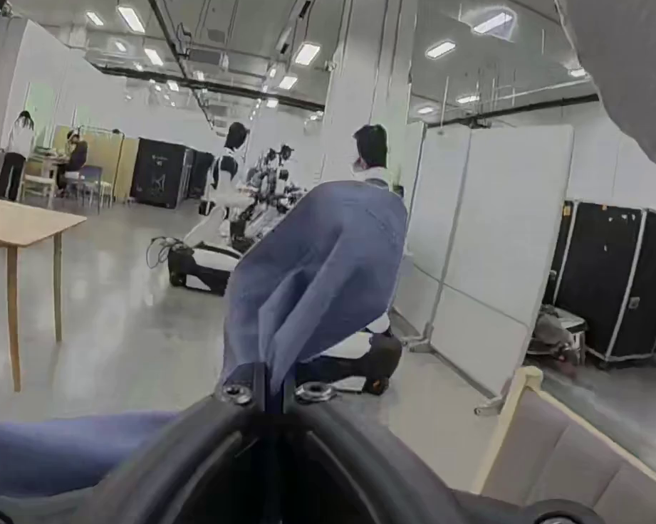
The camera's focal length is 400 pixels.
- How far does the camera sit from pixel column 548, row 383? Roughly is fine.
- 290 centimetres.
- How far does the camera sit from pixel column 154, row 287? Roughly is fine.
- 344 centimetres.
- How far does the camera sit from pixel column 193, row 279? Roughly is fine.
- 350 centimetres.
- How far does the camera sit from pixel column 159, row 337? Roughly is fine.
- 251 centimetres.
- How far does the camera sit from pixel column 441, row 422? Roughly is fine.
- 219 centimetres.
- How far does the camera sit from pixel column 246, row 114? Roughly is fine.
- 752 centimetres.
